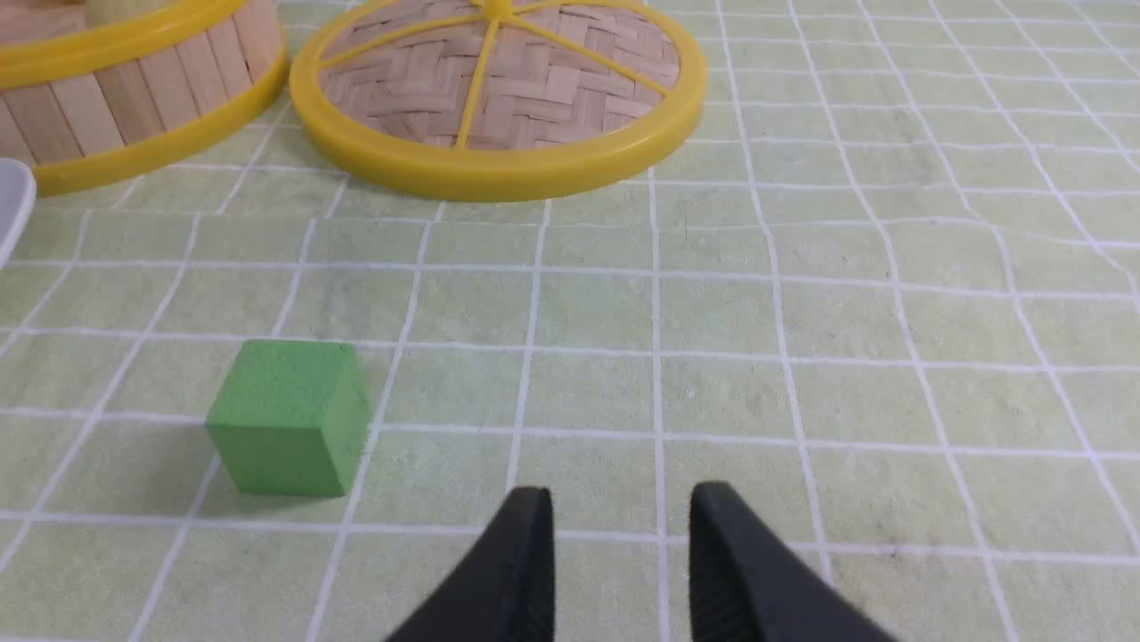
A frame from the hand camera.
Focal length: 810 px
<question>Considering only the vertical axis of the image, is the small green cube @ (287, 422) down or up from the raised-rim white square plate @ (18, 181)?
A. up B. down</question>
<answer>B. down</answer>
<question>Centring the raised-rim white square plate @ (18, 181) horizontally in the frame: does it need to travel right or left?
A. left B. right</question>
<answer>B. right</answer>
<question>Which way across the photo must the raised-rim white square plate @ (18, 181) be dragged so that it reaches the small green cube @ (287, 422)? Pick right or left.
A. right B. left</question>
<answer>A. right</answer>
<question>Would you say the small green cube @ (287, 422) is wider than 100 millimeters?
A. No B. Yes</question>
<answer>A. No</answer>
